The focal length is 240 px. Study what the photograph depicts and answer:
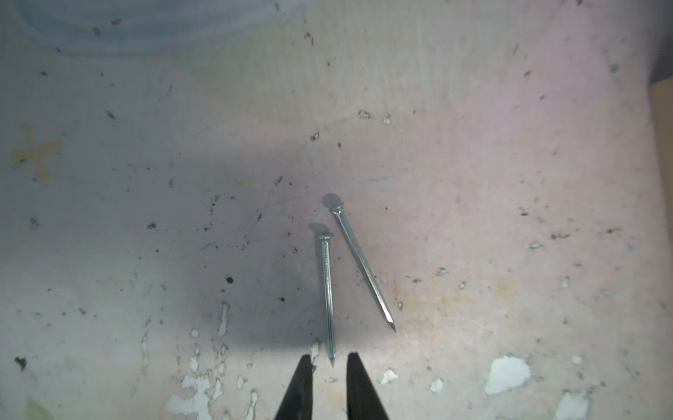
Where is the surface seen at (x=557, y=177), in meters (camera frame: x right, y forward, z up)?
(0.091, 0.094, 0.018)

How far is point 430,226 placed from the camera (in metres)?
0.099

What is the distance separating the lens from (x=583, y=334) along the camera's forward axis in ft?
0.340

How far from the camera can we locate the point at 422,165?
0.095 m

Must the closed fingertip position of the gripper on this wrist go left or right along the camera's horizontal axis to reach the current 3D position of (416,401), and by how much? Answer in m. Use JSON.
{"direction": "right", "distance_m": 0.041}

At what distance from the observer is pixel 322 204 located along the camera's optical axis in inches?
3.91

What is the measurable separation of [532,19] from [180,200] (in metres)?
0.151

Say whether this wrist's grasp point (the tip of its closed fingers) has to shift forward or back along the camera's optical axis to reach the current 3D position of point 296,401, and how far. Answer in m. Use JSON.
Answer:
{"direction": "back", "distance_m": 0.027}

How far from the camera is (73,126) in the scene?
0.099 metres

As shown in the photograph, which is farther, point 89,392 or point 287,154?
point 89,392

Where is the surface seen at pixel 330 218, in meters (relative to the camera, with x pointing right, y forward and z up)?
(0.001, 0.100, 0.002)

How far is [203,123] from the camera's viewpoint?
9.6 centimetres

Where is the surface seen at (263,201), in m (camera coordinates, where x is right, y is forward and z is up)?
(-0.028, 0.100, 0.009)

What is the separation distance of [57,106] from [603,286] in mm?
239

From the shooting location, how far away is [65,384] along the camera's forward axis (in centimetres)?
12.0

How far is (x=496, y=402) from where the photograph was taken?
0.110 meters

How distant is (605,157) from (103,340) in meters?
0.232

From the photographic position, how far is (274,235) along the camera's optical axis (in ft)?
0.335

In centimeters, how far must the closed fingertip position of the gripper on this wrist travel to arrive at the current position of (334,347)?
1.4

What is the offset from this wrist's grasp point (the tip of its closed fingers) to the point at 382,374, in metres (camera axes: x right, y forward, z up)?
(0.025, 0.015, -0.015)

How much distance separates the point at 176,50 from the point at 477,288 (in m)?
0.154

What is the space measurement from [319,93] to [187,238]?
80 mm

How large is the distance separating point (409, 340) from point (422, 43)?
4.49 inches

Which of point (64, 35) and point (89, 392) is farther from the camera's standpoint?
point (89, 392)
